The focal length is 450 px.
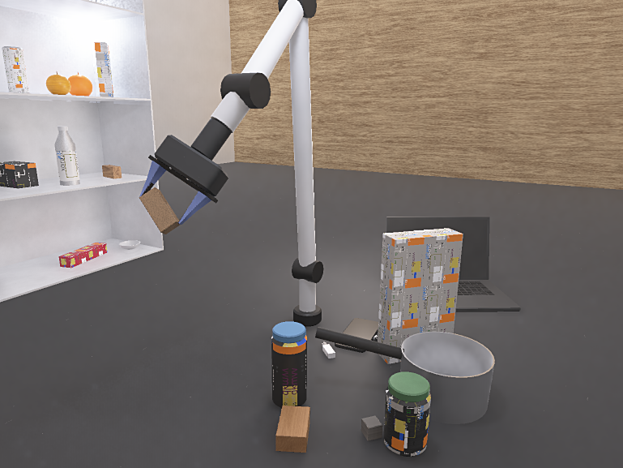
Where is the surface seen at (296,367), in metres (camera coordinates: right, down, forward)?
(-0.028, 0.240, 0.803)

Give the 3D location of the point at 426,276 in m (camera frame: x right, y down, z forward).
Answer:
(0.246, 0.092, 0.956)

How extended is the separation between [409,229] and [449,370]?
59.5 cm

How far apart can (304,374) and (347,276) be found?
716 mm

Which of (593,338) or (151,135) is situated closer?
(593,338)

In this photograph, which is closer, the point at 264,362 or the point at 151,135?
the point at 264,362

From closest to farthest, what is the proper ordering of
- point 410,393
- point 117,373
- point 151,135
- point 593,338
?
point 410,393 < point 117,373 < point 593,338 < point 151,135

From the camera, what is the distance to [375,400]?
857 millimetres

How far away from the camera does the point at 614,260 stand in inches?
67.36

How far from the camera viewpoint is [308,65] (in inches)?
38.79

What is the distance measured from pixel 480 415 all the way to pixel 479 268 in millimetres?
734

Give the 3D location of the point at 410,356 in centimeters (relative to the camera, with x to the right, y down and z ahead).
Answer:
(20.3, 25.1, 91.7)

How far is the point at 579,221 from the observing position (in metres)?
2.351

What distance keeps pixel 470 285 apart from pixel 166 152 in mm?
1057

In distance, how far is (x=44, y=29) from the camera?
1.586 m

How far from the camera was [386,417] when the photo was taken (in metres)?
0.720

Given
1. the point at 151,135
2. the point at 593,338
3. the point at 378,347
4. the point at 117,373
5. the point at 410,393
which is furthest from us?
the point at 151,135

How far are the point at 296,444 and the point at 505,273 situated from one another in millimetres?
1111

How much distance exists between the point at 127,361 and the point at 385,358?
56.9 centimetres

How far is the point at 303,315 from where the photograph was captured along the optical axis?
1146mm

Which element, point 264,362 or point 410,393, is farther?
point 264,362

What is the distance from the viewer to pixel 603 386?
2.974ft

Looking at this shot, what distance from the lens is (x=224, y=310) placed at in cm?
124.8
